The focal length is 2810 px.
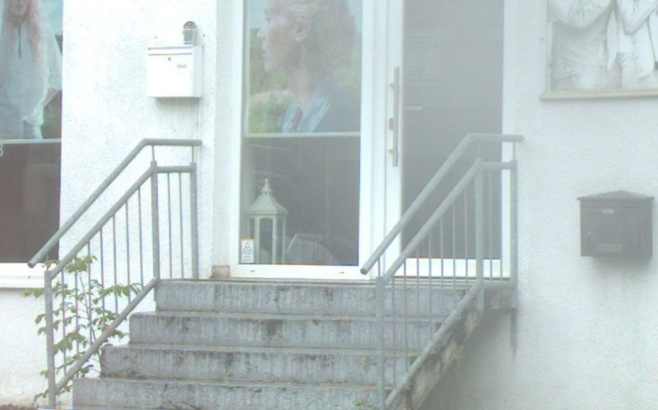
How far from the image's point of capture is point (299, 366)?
16.0 meters

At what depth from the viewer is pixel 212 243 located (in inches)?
698

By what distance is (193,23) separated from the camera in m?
17.9

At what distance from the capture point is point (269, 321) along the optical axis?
54.1 ft

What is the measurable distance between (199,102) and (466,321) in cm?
275

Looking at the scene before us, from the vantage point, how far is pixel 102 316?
18.2 m

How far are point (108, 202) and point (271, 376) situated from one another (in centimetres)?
259

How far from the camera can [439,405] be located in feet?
50.8

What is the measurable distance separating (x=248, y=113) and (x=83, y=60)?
1319 millimetres

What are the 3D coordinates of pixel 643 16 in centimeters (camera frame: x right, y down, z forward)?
(178, -106, 1610)

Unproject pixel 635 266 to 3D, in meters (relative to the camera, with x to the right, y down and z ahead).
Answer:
(1.74, 0.35, 16.16)

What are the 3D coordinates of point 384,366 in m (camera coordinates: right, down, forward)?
(0.31, 0.88, 15.44)

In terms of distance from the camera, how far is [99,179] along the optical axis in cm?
1824

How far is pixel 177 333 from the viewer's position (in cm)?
1681

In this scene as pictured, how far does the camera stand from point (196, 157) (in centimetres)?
1786

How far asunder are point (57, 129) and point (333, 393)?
4.06 m
